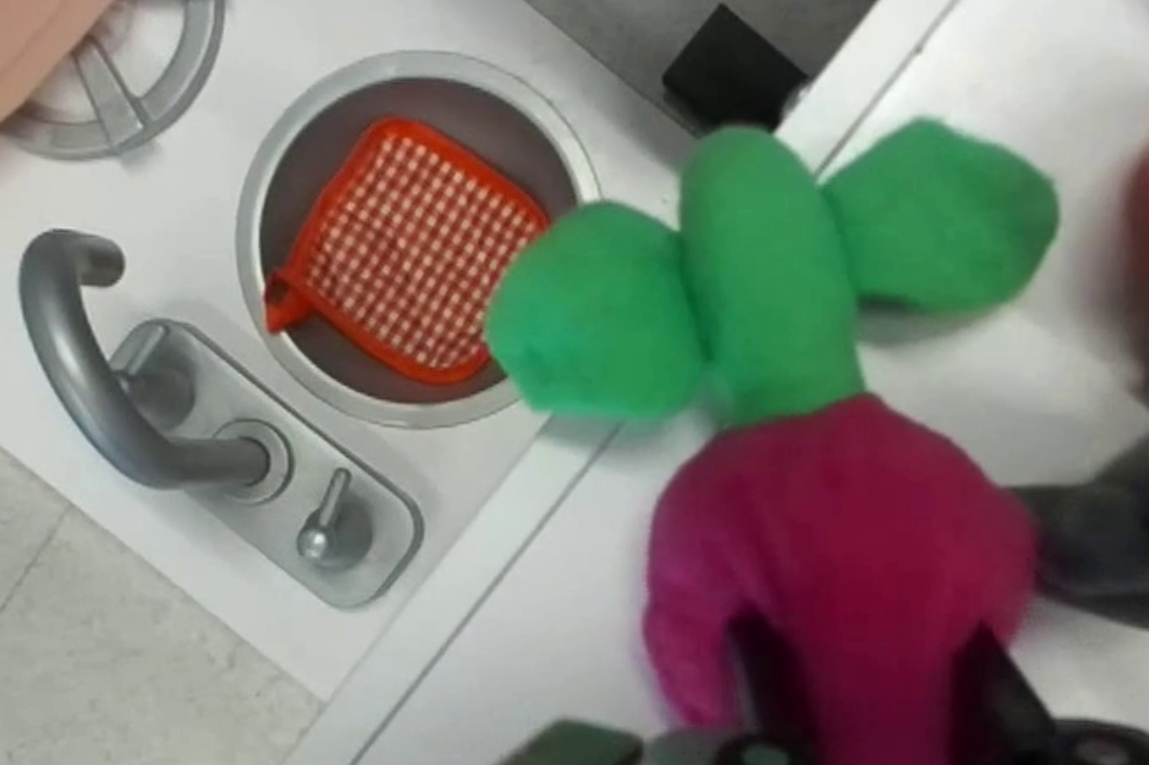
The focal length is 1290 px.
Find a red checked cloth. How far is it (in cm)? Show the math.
Position in the image: (421, 225)
Endpoints: (366, 350), (455, 143)
Size in pixels = sqrt((455 - 366)**2 + (350 - 143)**2) = 225 px
Actual size ~ 10.6 cm
Distance from the camera = focal length * actual size / size in pixels = 1290 * 10.6 / 225 = 60.8 cm
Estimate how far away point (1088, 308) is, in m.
0.20
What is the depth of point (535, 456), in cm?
19.6
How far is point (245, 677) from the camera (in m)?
1.07
